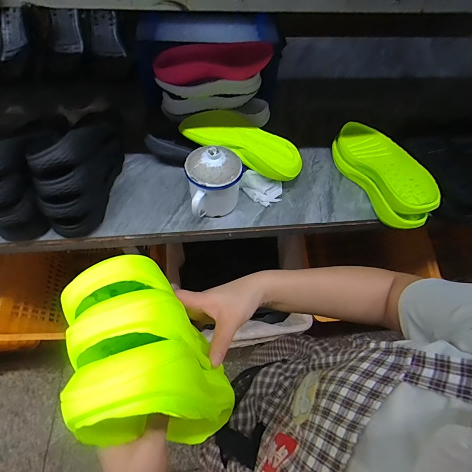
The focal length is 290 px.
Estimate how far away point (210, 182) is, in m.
0.518
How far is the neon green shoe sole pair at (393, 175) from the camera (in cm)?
62.9
